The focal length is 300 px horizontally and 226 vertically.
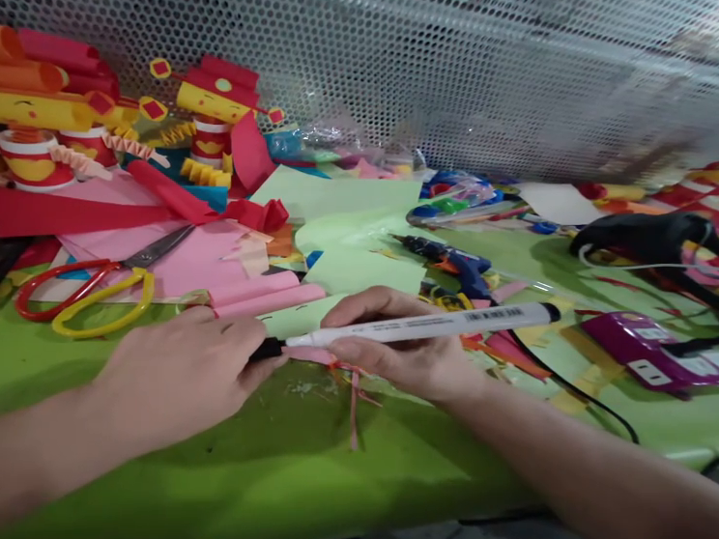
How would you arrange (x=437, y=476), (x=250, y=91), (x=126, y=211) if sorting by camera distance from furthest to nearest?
(x=250, y=91), (x=126, y=211), (x=437, y=476)

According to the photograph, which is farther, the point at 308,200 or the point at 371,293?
the point at 308,200

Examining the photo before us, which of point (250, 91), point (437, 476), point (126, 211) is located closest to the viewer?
point (437, 476)

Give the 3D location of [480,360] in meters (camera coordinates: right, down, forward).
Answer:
(0.105, 0.113, 0.329)

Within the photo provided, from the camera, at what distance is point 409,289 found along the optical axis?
1.067 ft

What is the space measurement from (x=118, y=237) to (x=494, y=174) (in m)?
0.781

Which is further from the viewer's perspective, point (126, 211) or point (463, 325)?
point (126, 211)

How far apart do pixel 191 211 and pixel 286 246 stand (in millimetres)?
119

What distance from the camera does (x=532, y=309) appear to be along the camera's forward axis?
0.182 meters

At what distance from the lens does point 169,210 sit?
0.305 meters

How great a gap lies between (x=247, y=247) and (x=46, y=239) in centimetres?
20.7

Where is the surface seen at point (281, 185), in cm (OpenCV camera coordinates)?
(-11.0, -16.2, 44.1)

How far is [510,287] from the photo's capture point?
46.0 centimetres

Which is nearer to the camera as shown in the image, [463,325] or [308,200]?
[463,325]

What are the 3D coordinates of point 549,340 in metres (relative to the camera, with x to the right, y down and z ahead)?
(0.185, 0.100, 0.399)

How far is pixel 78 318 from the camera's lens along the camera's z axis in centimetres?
18.2

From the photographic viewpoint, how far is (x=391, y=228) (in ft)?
1.569

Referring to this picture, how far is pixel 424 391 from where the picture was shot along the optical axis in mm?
178

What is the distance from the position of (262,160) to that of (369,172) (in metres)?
0.170

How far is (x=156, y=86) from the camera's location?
0.379 m

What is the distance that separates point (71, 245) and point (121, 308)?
11.3cm

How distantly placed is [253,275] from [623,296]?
0.515 metres

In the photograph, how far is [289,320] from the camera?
0.764 ft
